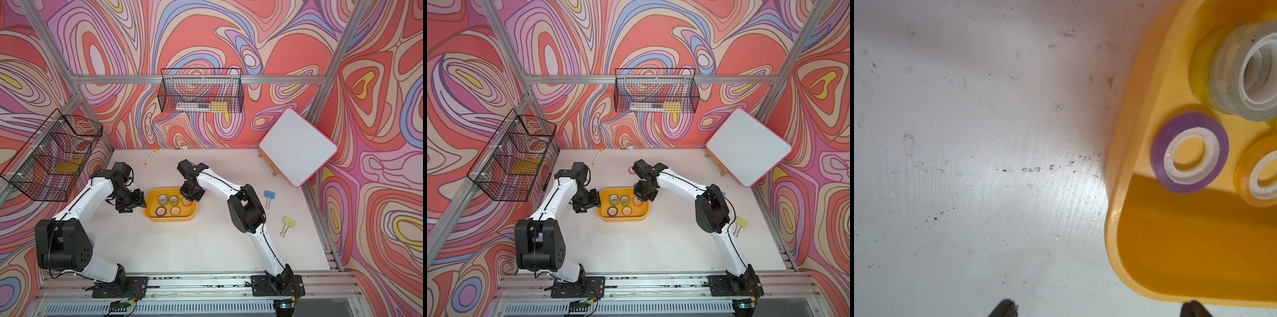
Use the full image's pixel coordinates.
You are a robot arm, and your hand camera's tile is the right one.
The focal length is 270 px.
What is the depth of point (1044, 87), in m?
0.160
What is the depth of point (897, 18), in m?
0.135
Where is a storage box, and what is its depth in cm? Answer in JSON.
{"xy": [1211, 261], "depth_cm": 18.7}
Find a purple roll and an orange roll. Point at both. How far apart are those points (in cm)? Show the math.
Purple roll: at (1163, 145), depth ≈ 17.7 cm
Orange roll: at (1243, 173), depth ≈ 19.8 cm
Difference across the image ≈ 6.6 cm
Depth difference = 19.8 - 17.7 = 2.1 cm
Straight-line distance = √(difference across the image² + depth difference²) = √(6.6² + 2.1²) = 6.9 cm
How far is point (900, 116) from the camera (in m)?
0.153
